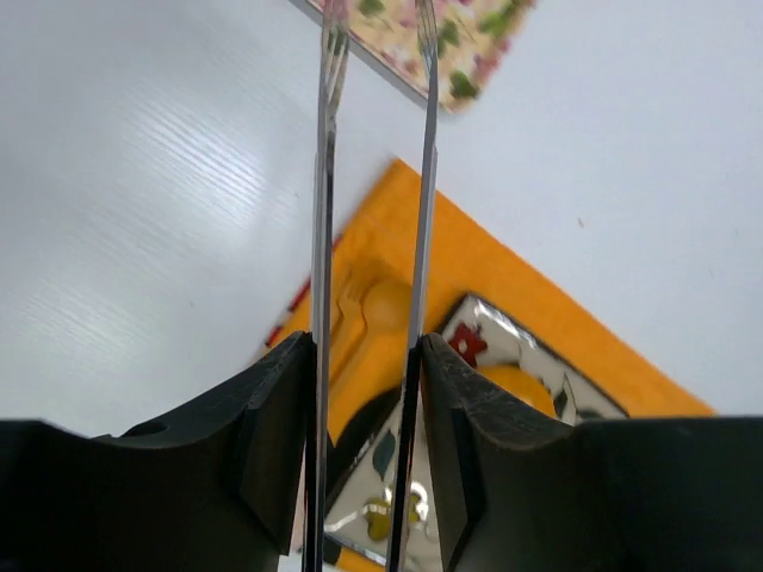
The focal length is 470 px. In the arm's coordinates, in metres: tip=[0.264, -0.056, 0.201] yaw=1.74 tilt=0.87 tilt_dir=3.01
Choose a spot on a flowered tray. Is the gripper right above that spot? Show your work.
Flowered tray: pixel (478, 30)
Where the gripper would land: (288, 299)
Offset right in the picture: about 0.144 m
Offset up in the picture: about 0.199 m
Picture right, in the arm's axes = (cos(yaw), sin(yaw)) = (cos(1.74), sin(1.74)) = (-0.168, 0.986)
Picture up, in the arm's axes = (-sin(yaw), cos(yaw)) = (-0.986, -0.168)
Move = offset right * picture right + offset up * picture up = 0.144 * (-0.168, 0.986) + 0.199 * (-0.986, -0.168) = (-0.220, 0.109) m
Goal = tip + move = (0.264, -0.056) + (-0.220, 0.109) = (0.044, 0.053) m
Length of the move = sqrt((-0.220)^2 + 0.109^2) = 0.246 m
Lined up (within 0.02 m)? 0.246 >= 0.02, so no
